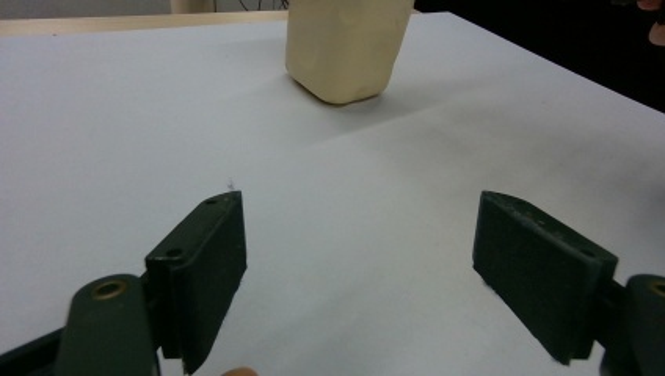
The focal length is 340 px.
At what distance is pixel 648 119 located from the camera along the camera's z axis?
0.42 meters

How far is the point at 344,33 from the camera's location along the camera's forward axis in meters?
0.26

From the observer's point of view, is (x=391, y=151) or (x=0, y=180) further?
(x=391, y=151)

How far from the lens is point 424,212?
0.23m

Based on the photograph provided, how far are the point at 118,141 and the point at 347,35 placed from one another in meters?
0.18

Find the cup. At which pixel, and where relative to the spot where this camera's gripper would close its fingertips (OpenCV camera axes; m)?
[347, 46], offset (0.002, -0.118, 0.150)

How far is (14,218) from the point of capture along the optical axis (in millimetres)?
174

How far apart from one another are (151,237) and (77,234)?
1.41 inches

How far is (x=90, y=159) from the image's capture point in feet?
0.70

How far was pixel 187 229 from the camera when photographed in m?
0.08

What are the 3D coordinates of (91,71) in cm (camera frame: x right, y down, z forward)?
(-20.4, -9.9, 28.6)

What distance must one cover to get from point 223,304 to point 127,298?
2.4 cm

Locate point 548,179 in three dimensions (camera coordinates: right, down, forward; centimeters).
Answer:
(18.5, -0.8, 28.9)

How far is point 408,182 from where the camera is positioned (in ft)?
0.83

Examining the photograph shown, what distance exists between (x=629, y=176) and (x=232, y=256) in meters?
0.38

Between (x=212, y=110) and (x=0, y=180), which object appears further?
(x=212, y=110)

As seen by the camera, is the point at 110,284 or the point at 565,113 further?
the point at 565,113

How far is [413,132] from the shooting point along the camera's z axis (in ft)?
1.00
